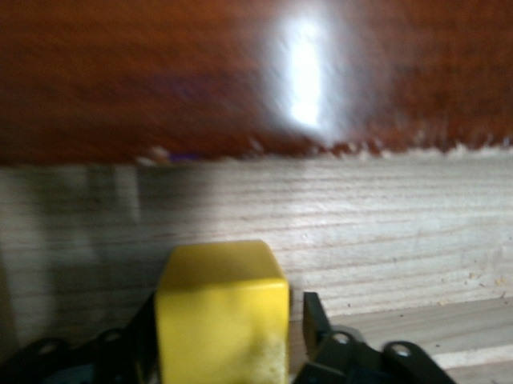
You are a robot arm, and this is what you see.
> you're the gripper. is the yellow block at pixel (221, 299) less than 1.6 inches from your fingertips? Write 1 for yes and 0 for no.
0
